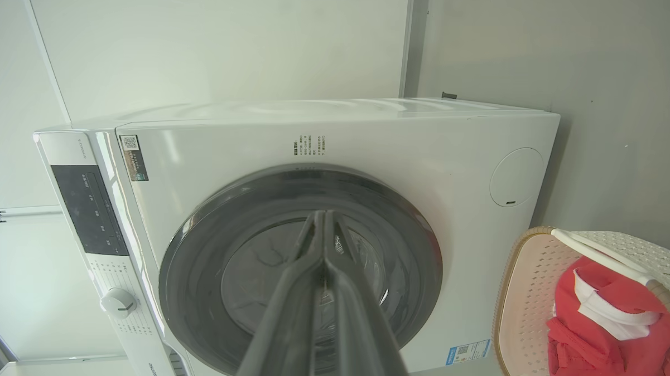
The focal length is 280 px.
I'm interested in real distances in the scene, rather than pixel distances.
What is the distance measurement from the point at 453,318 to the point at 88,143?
74.2 cm

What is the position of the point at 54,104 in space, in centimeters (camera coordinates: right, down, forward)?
(-86.7, -26.0, 84.7)

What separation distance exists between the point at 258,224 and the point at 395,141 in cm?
26.0

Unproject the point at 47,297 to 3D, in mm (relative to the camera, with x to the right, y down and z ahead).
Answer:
(-1173, 444, 1048)

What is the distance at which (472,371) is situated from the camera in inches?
29.66

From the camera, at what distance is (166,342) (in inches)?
20.37

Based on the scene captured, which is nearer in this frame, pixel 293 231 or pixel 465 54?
pixel 293 231

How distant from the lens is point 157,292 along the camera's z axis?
473mm

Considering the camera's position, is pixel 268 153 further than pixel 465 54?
No

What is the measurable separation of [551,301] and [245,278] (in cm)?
53.8

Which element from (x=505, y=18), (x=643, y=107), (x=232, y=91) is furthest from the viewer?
(x=232, y=91)

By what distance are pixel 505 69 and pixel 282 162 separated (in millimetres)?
530

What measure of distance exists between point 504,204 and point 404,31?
0.668 meters

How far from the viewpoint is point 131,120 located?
451 millimetres

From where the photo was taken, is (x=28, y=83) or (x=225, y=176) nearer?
(x=225, y=176)

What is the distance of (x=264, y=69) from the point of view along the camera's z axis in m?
0.898

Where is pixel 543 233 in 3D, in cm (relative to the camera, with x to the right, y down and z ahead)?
(28.5, 6.2, 36.7)

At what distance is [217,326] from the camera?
19.33 inches

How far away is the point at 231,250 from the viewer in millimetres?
461

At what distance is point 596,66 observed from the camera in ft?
1.367

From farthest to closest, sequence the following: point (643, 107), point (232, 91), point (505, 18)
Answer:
1. point (232, 91)
2. point (505, 18)
3. point (643, 107)

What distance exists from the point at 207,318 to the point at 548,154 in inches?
26.53

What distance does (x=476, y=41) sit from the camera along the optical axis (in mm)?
708
